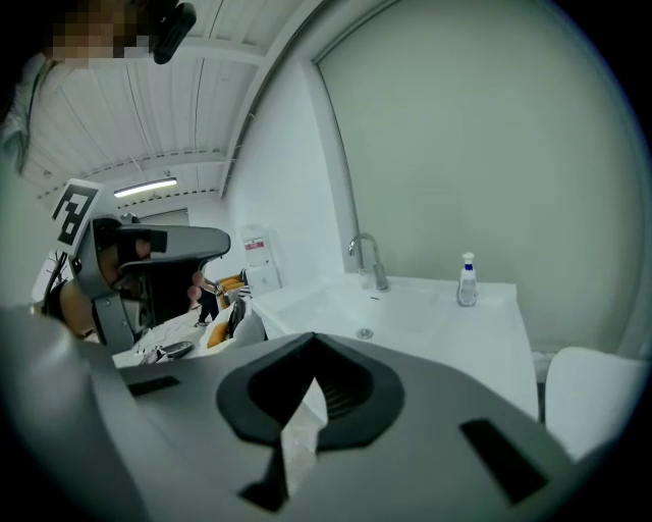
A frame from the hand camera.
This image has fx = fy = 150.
Input: How much distance separates the camera from the point at (290, 232), in meters? Just the number.
Output: 1.285
Input: Depth reading at the point at (404, 260), in meters? Just the number.
Output: 0.754
Input: Compute the depth difference, the point at (289, 125) minus the point at (334, 308). [meters] Just the number.
Output: 0.183
Input: Straight-line distance, the point at (292, 248) to the point at (290, 232), in meters? Just the number.
Output: 0.134
Input: Is the point at (289, 302) less than 0.4 m away from where the picture was taken? (yes/no)
Output: No.
Input: Find the distance between the point at (292, 248) and the camera. [meters] Just the number.
Output: 1.321
Input: From this vantage point, how far off is the point at (438, 168), in meters? Just the number.
Output: 0.521
